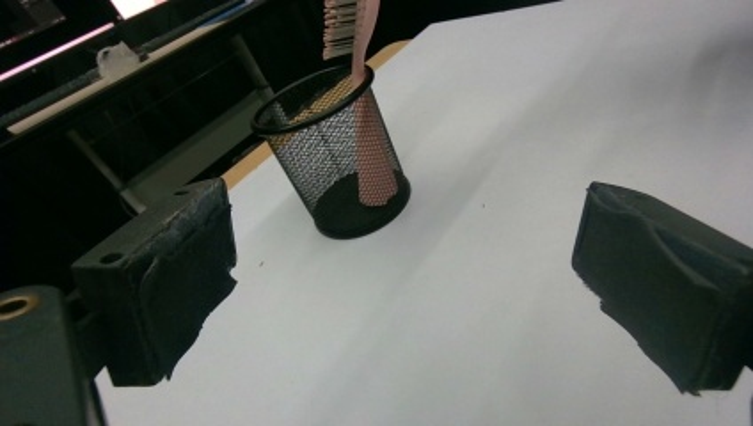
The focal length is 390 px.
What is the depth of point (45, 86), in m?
1.272
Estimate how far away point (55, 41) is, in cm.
127.2
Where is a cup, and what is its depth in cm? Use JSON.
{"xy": [334, 160], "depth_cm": 24.9}
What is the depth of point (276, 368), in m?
0.220
